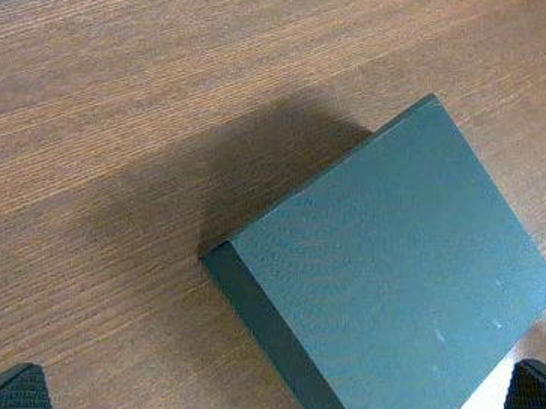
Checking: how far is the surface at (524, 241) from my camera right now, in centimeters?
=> ~36.7 cm
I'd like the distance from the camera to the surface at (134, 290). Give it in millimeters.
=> ~341 mm
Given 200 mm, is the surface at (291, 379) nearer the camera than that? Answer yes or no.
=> no
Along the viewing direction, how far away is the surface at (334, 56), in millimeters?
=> ~451 mm
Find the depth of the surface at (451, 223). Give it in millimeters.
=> ~346 mm
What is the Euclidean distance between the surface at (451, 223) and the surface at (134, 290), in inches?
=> ~9.0 in
